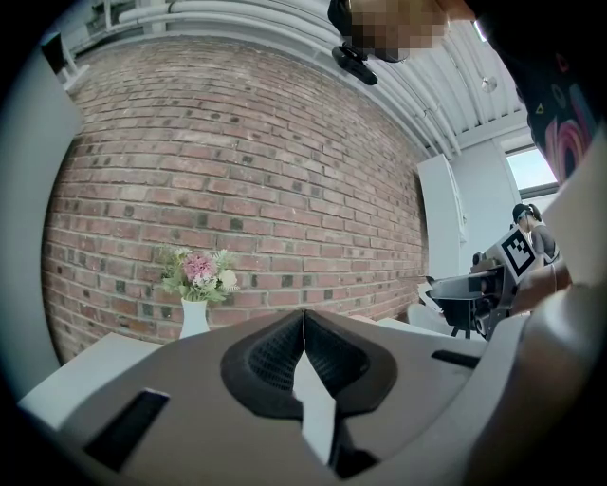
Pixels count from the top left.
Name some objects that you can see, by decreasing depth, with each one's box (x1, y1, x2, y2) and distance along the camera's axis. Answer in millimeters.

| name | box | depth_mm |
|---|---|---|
| white vase | [179, 299, 210, 339] | 257 |
| flower bouquet | [162, 248, 239, 339] | 238 |

